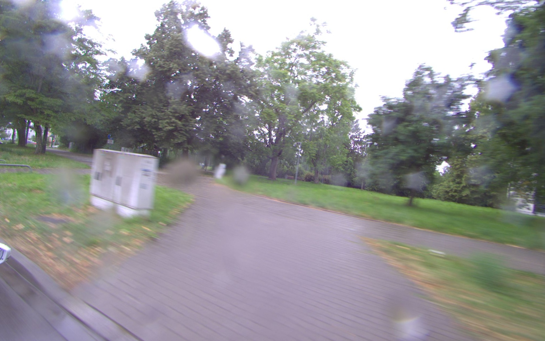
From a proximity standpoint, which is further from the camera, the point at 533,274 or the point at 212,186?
the point at 212,186

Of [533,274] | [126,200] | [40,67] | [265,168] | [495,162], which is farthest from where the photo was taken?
[265,168]

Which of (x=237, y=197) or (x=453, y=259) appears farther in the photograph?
(x=237, y=197)

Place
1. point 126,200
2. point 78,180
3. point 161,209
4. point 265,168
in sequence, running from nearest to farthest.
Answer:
point 126,200
point 161,209
point 78,180
point 265,168

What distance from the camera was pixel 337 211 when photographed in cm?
965

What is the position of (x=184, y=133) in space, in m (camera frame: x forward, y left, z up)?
(21.22, 6.78, 3.29)

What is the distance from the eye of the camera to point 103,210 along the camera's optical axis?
257 inches

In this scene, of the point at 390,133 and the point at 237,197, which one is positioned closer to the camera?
the point at 237,197

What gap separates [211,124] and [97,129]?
2166 centimetres

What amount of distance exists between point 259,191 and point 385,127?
6896 millimetres

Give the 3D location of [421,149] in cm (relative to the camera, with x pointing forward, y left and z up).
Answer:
(1228, -647, 121)

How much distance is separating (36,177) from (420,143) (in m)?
15.4

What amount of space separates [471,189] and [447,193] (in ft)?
8.87

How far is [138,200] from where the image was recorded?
5793mm

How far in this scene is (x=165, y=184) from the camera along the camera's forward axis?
12.5m

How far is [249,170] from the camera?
47152mm

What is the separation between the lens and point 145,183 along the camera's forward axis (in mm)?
5870

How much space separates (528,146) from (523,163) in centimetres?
191

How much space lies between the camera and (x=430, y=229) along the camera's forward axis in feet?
26.4

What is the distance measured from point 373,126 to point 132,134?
18635mm

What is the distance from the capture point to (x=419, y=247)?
224 inches

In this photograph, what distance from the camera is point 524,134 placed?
520 inches

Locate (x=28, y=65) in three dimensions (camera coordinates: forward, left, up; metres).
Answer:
(18.20, 15.95, 7.05)
